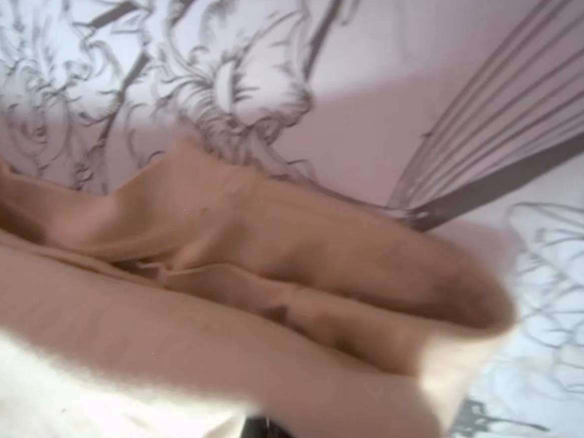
range to point column 114, row 19 (cm): 10.9
viewer distance to point column 425, row 286 (cm): 10.0
how much farther point column 51, row 185 is than point column 105, row 25 (cm): 4.1
depth reading for the cloth at column 196, row 268 (cm): 12.5
range the cloth at column 196, row 268 to point column 105, row 25 (cm): 8.4
Distance (point column 114, row 19, point column 425, row 286) (cm): 12.6
